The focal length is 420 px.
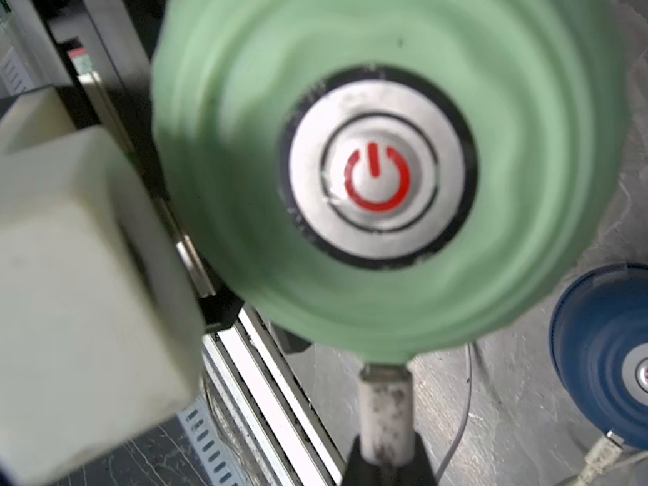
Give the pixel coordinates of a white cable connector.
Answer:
[602,446]

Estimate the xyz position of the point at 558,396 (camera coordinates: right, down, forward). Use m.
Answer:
(0.180, 0.109, 0.308)

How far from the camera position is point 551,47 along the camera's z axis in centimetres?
5.5

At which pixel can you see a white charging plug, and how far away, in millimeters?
(382, 411), 81 millimeters

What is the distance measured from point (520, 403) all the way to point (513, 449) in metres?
0.035

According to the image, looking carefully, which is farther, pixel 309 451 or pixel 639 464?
pixel 309 451

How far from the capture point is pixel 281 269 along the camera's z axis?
75 mm

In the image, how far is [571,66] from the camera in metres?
0.056

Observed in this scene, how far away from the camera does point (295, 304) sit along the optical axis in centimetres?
7.8

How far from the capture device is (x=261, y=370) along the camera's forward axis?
0.423 meters

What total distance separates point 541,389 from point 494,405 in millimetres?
39

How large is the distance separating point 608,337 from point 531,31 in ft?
0.652

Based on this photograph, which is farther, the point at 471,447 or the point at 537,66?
the point at 471,447

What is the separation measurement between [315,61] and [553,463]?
359mm

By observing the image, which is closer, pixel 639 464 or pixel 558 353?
pixel 558 353

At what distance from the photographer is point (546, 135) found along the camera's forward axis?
59 mm

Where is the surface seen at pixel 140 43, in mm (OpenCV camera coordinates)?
(-42, -44, 102)

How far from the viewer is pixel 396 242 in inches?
2.62

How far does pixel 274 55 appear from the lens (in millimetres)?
60
